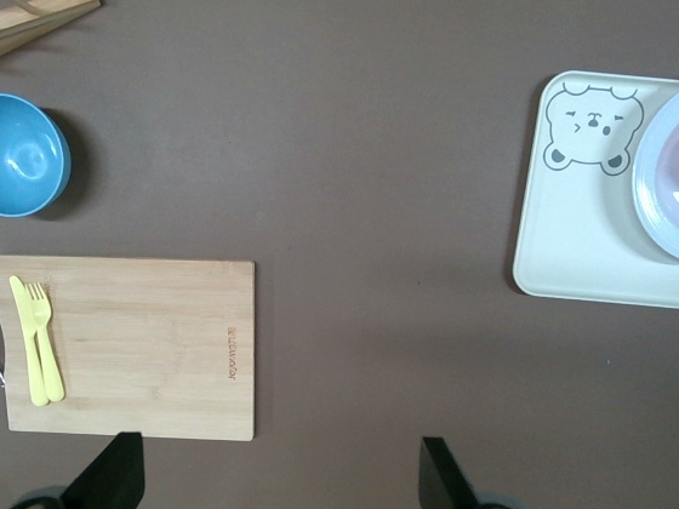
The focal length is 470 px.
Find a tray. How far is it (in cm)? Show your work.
Location: (586, 232)
Endpoints: (603, 300), (622, 76)
Size in the image = √((622 - 603)² + (300 - 76)²) = 225 px
Real size ≈ 26.9 cm
Distance from the camera = focal length · real size / size in the image = 470 · 26.9 / 225 = 56.2 cm
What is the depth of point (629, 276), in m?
0.586
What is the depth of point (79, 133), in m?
0.567
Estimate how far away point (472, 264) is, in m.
0.588
